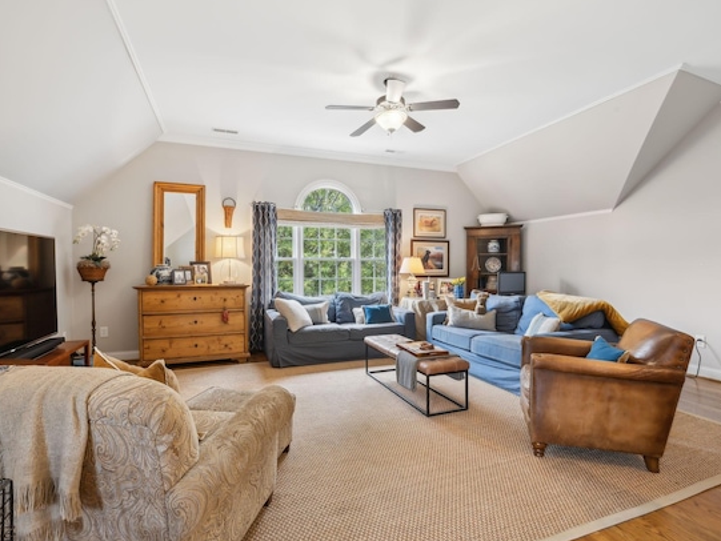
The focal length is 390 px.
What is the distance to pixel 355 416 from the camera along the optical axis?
316 centimetres

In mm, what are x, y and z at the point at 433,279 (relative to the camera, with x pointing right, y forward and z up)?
(1221, 6540, -145)

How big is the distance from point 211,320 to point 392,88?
3293 mm

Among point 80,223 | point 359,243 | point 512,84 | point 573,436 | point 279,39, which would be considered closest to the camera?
point 573,436

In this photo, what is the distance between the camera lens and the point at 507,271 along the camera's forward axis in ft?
21.3

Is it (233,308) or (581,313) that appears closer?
(581,313)

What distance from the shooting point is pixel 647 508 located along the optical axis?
6.43 ft

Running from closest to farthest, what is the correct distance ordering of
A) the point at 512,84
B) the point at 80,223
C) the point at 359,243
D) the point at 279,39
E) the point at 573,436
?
the point at 573,436, the point at 279,39, the point at 512,84, the point at 80,223, the point at 359,243

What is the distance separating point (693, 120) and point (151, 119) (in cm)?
571

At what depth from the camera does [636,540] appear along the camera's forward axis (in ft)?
5.72

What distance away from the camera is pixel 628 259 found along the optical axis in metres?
4.89

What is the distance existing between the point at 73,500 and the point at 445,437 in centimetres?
223

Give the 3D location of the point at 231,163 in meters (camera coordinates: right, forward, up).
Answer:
(-1.75, 5.39, 1.45)

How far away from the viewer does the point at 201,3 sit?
8.37ft

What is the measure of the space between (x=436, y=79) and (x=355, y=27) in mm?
1032

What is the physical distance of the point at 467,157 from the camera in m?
6.22

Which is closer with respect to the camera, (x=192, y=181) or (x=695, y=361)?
(x=695, y=361)

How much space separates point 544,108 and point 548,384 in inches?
125

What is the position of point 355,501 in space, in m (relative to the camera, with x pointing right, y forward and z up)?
(-0.03, 2.03, -1.19)

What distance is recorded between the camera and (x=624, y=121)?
4024mm

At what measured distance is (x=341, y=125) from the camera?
15.5 ft

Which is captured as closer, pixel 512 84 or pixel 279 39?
pixel 279 39

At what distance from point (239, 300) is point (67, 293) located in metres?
1.92
